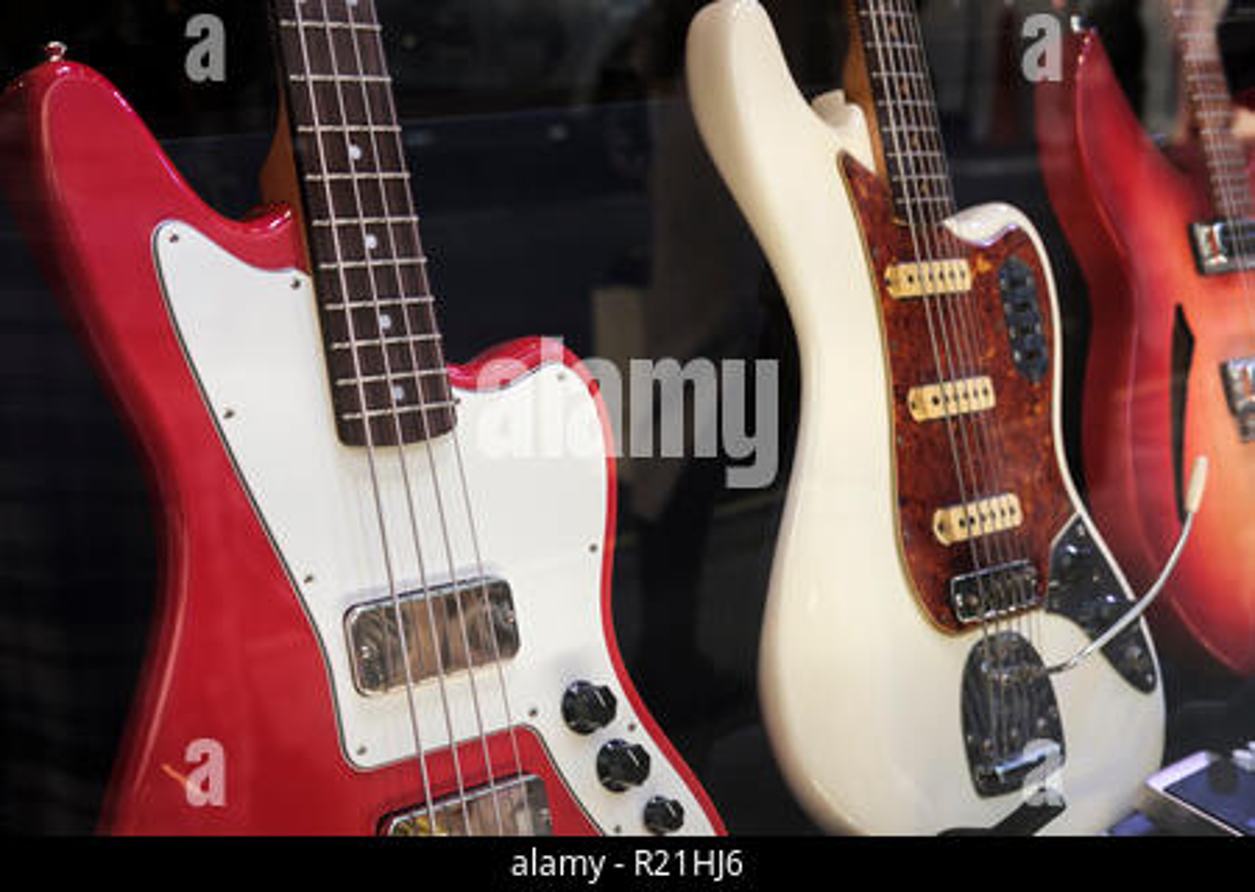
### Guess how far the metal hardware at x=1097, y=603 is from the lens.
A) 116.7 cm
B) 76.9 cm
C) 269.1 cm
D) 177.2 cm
A

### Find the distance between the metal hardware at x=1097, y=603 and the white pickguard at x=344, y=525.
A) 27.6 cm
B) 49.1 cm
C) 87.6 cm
B

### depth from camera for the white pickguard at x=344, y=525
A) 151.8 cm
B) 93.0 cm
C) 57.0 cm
B

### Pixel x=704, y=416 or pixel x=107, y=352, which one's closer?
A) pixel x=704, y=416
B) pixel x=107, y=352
B

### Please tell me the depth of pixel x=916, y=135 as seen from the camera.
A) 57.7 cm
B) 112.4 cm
B

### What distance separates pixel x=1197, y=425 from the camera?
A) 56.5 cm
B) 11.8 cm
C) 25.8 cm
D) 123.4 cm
D

